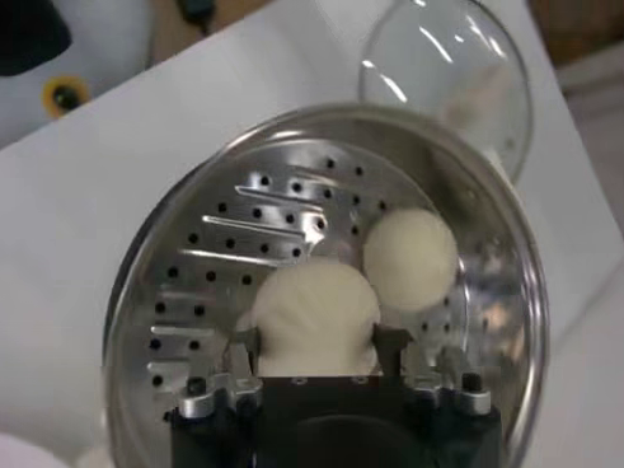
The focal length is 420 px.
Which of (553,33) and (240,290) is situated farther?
(553,33)

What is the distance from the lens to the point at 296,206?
0.300m

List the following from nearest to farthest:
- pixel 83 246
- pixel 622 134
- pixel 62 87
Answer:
1. pixel 83 246
2. pixel 62 87
3. pixel 622 134

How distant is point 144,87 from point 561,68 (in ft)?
4.246

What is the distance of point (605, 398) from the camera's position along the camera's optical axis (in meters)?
0.536

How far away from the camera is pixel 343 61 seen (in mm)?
490

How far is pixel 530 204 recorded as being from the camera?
0.614 metres

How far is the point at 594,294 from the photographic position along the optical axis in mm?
675

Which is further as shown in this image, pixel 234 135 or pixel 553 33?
pixel 553 33

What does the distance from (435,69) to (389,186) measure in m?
0.289

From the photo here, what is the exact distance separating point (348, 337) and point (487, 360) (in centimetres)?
18.4

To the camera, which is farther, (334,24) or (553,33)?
(553,33)

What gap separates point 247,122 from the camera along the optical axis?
0.440 meters

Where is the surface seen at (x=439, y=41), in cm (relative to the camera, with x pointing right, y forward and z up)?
(16.4, 54.9, 24.9)

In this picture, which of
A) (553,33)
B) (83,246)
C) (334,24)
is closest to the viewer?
(83,246)

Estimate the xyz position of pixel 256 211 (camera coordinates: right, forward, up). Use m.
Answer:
(-0.039, 0.286, 0.015)

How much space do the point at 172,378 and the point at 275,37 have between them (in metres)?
0.363

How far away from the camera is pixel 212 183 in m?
0.272

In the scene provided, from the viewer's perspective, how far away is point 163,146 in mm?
404

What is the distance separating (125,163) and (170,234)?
169 mm

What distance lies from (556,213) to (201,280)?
1.891 feet

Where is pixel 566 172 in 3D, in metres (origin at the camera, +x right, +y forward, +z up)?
(0.388, 0.648, 0.094)

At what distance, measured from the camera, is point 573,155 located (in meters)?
0.655
